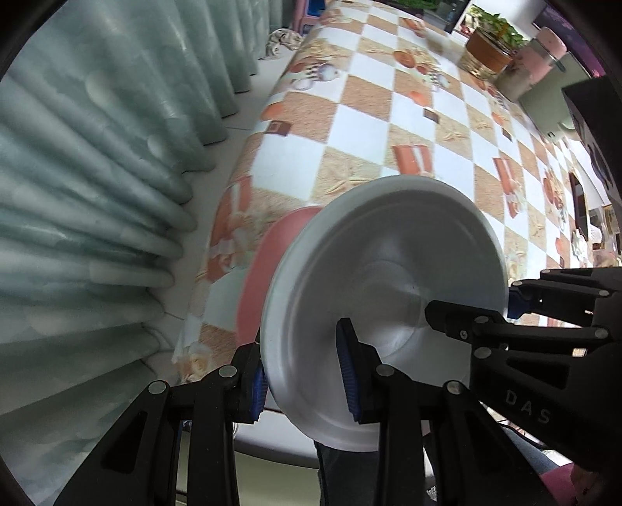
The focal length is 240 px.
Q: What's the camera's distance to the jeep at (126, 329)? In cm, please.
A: I can't find the jeep in this picture.
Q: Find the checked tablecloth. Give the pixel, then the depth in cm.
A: (388, 117), 23.7cm
